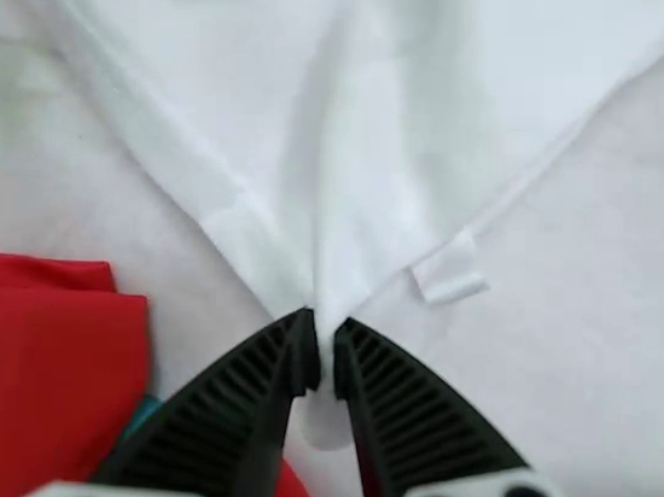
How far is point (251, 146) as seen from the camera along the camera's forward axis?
15.8cm

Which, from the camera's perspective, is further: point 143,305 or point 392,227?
point 143,305

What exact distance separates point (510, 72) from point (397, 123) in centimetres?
3.1

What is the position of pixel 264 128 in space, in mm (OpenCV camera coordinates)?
(-19, -34, 156)

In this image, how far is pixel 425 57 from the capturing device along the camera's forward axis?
14.2cm

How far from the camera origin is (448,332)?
0.17 m

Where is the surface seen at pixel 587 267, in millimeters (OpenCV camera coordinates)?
(73, 5, 153)

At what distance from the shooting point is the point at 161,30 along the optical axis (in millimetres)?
152

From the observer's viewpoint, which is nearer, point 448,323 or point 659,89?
point 659,89

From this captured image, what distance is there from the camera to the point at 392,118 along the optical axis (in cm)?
14.6

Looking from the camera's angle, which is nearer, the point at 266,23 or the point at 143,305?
the point at 266,23

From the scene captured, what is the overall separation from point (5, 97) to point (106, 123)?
1.26 inches

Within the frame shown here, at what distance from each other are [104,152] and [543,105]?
0.415 ft

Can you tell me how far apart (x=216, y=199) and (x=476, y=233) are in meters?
0.08

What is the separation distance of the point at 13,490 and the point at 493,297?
0.461ft

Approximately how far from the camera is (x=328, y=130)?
148 mm

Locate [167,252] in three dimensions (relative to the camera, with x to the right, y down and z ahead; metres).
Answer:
(-0.052, 0.001, 0.174)

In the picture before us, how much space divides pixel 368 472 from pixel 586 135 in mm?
104

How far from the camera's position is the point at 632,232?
0.15m

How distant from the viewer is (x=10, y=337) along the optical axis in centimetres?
15.6

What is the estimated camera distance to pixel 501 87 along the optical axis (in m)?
0.14
